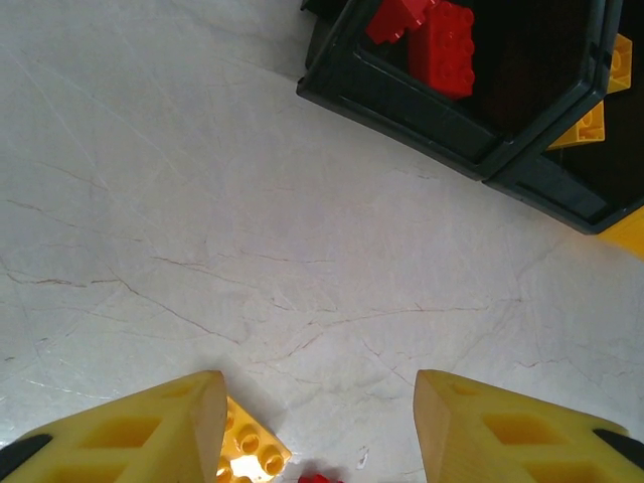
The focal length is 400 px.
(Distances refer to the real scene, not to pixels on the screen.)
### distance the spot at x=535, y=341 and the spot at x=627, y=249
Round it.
Measured point to point, the spot at x=535, y=341 and the spot at x=627, y=249 are 0.10 metres apart.

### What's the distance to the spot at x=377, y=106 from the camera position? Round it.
Looking through the camera, the spot at x=377, y=106 is about 0.18 metres away.

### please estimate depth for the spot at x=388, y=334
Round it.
The range from the camera to the spot at x=388, y=334 is 0.23 metres.

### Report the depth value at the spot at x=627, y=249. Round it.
Measured from the camera, the spot at x=627, y=249 is 0.30 metres away.

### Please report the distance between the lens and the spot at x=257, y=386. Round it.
The distance between the lens and the spot at x=257, y=386 is 0.19 metres.

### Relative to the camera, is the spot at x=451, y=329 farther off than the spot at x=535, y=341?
No.

